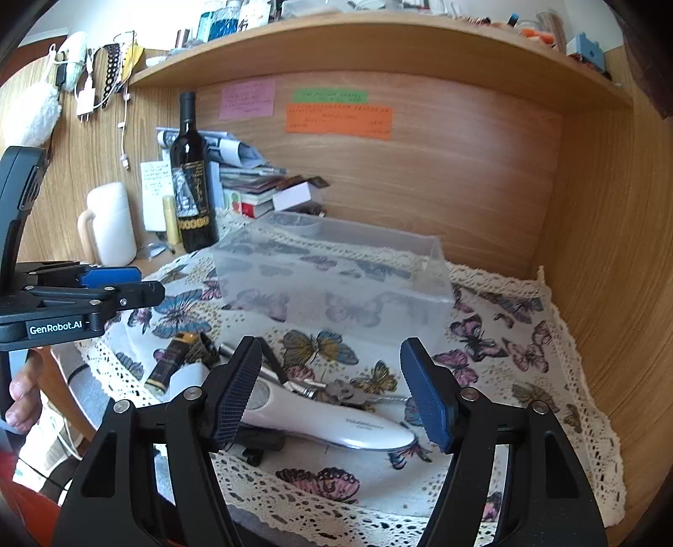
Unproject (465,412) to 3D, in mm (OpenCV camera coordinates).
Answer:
(41, 40, 63)

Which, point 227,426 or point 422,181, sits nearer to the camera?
point 227,426

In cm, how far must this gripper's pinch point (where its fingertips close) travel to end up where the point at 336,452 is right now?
9.7

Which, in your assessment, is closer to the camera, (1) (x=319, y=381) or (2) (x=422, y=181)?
(1) (x=319, y=381)

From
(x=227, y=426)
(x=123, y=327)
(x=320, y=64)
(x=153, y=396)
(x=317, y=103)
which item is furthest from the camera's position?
(x=317, y=103)

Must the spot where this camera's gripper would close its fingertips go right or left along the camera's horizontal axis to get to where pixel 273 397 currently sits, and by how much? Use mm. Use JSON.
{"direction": "left", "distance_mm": 41}

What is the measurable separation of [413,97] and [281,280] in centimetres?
37.4

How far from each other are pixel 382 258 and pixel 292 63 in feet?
1.240

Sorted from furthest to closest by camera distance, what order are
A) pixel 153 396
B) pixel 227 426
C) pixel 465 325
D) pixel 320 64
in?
pixel 320 64
pixel 465 325
pixel 153 396
pixel 227 426

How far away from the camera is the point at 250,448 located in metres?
0.151

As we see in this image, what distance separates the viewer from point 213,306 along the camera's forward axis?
294mm

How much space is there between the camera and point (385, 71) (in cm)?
33.5

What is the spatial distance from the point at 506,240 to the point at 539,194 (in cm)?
11.2

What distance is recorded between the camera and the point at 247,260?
253 millimetres

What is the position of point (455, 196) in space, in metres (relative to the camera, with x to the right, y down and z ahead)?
(0.222, -0.148, 0.407)

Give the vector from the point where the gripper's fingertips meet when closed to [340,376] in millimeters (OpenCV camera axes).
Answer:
(9, 53, 100)

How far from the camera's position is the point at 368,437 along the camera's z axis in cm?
15.8

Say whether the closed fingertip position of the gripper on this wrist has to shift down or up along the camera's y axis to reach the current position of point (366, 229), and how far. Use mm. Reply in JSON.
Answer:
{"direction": "up", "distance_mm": 109}

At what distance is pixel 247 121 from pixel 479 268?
1.851 ft

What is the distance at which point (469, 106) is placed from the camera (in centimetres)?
31.8

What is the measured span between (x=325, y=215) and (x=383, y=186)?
131 mm

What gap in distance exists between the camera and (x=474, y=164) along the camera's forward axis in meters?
0.367

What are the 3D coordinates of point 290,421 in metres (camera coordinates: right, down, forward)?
(-0.027, 0.098, 0.159)

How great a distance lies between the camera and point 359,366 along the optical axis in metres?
0.240

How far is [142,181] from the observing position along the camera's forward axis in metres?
0.405

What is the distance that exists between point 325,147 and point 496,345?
17.05 inches

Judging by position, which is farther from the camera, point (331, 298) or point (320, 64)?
point (320, 64)
